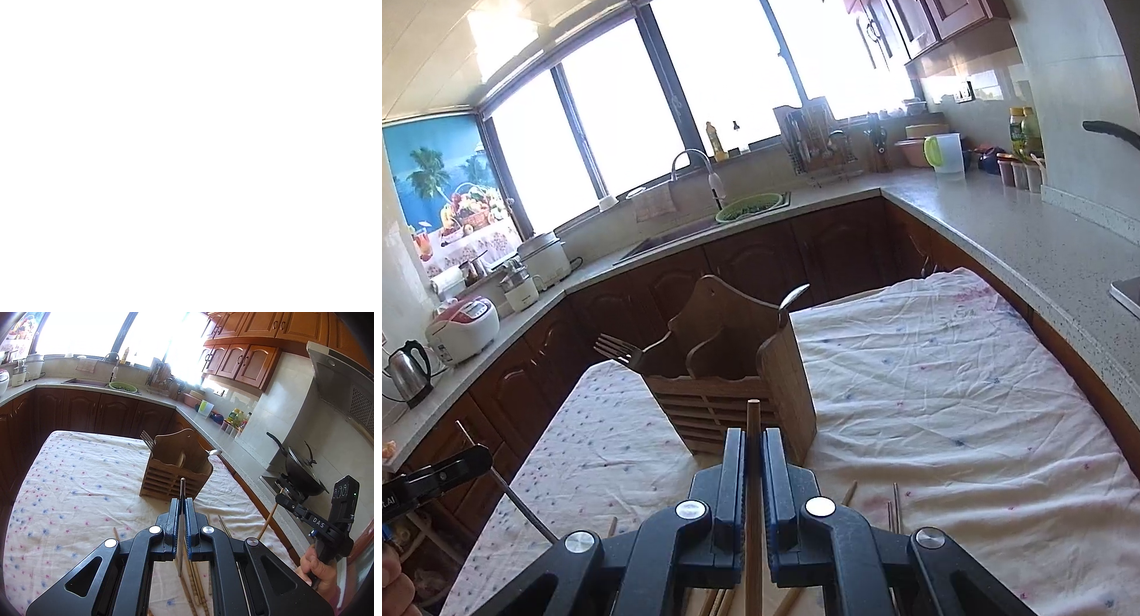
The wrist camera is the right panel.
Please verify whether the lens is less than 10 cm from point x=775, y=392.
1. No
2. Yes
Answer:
1
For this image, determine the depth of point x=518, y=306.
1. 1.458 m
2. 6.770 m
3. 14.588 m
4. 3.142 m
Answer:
1
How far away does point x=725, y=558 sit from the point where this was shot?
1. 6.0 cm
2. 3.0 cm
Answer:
1
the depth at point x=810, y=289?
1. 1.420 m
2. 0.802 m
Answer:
1
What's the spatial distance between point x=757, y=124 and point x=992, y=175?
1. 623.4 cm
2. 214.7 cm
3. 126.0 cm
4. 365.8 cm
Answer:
3
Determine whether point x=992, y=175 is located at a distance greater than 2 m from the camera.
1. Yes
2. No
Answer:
2
